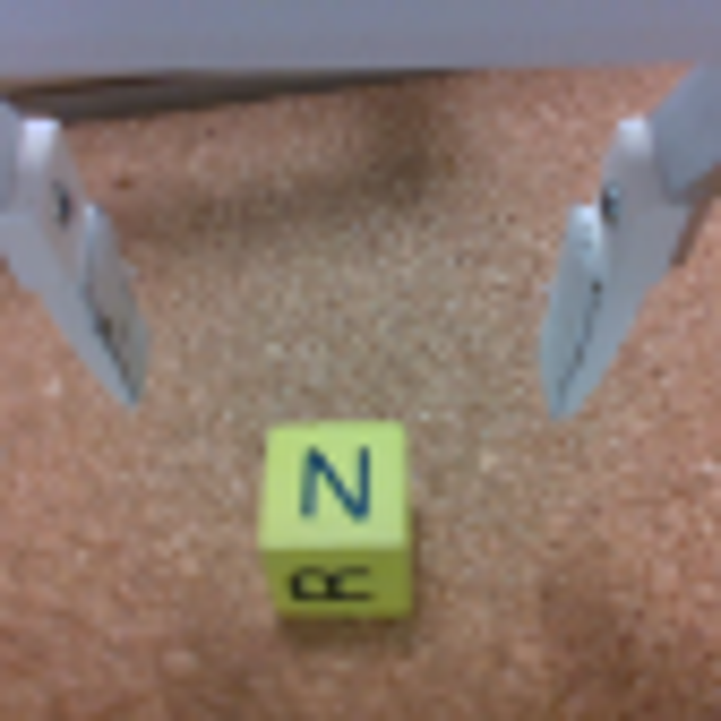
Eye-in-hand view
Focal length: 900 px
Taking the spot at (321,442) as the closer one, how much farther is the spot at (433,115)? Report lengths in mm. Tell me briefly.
By about 145 millimeters.
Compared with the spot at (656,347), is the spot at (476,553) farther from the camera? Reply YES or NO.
NO
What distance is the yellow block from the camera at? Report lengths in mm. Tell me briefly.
I'd estimate 203 millimeters.
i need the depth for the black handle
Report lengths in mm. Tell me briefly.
I don't see the black handle anywhere in the frame.
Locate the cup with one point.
The camera can't see the cup from here.
